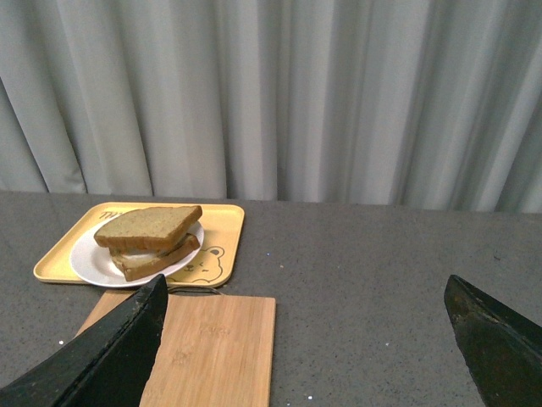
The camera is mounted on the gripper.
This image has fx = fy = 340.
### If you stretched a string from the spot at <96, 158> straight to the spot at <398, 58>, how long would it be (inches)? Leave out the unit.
24.3

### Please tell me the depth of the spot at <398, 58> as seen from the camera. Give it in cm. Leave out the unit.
57.4

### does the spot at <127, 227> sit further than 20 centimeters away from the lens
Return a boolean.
true

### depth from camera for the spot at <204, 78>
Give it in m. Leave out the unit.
0.602

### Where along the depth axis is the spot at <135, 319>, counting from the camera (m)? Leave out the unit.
0.079

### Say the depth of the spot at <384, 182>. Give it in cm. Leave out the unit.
69.3

